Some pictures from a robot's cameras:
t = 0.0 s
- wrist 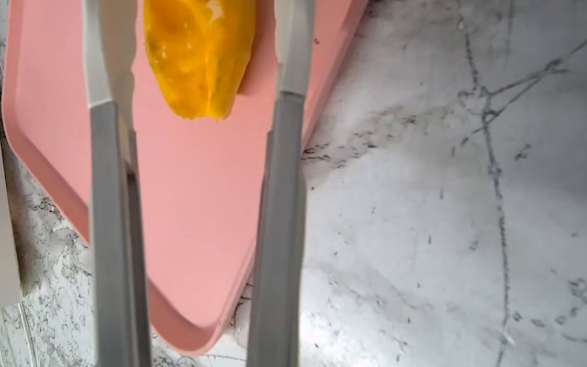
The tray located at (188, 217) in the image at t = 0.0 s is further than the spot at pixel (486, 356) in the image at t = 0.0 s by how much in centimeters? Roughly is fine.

The tray located at (188, 217) in the image at t = 0.0 s is farther by 6 cm.

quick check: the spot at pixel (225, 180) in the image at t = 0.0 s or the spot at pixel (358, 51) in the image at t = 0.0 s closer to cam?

The spot at pixel (358, 51) in the image at t = 0.0 s is the nearer one.

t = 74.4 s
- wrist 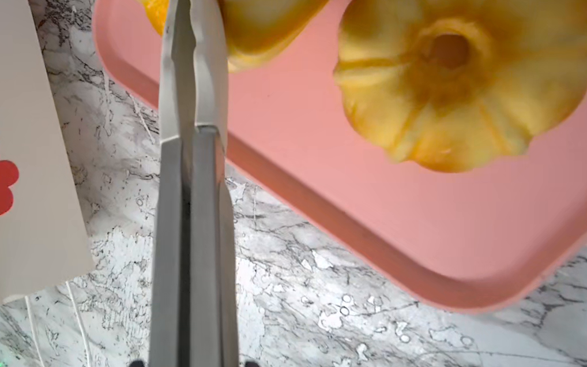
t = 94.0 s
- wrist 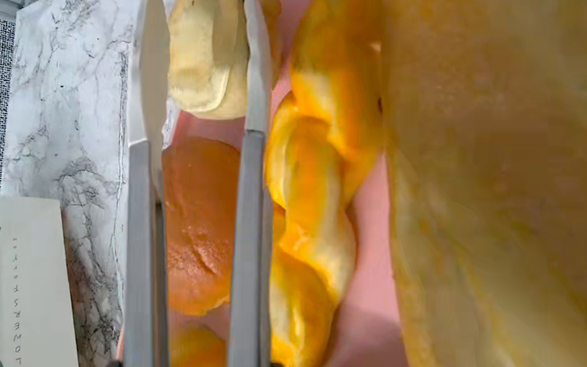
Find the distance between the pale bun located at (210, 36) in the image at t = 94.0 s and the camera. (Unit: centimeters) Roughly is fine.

Depth: 16 cm.

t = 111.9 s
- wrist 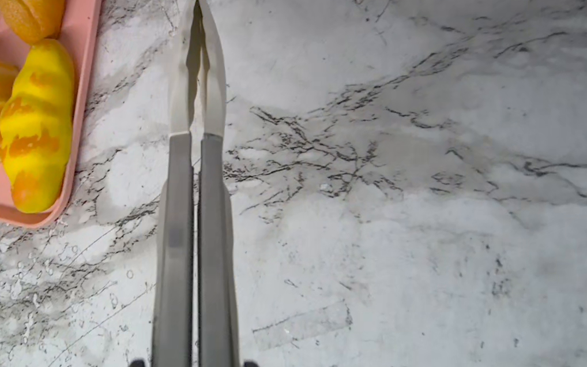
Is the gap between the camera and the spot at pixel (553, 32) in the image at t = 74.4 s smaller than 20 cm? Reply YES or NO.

YES

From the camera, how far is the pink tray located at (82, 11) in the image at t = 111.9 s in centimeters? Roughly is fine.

Approximately 28 cm.

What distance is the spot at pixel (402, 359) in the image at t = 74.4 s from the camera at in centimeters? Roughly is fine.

Estimated at 24 cm.

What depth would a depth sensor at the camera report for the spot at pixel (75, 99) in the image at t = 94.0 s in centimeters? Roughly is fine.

The depth is 37 cm.

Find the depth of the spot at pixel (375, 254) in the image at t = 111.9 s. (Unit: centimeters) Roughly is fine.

I'd estimate 23 cm.

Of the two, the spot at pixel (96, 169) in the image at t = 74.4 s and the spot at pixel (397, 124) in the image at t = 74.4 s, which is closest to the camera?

Looks like the spot at pixel (397, 124) in the image at t = 74.4 s.

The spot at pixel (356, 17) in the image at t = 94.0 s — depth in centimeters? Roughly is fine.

16 cm, roughly.

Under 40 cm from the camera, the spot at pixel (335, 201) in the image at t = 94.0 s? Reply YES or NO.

YES

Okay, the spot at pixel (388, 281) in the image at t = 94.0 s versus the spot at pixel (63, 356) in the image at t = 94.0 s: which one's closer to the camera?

The closer one is the spot at pixel (388, 281) in the image at t = 94.0 s.

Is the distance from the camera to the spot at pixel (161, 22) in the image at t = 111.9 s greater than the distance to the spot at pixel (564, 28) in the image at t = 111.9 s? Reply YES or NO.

YES

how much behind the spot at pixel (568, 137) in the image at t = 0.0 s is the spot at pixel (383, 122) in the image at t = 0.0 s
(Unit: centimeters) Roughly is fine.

My estimate is 2 cm.

